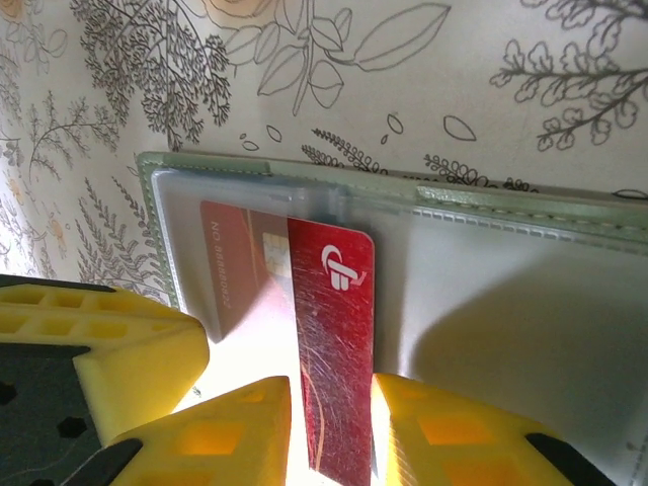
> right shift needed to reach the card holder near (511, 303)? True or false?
true
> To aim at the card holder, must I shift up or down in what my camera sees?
up
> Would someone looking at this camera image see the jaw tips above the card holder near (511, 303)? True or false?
false
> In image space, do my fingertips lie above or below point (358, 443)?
above
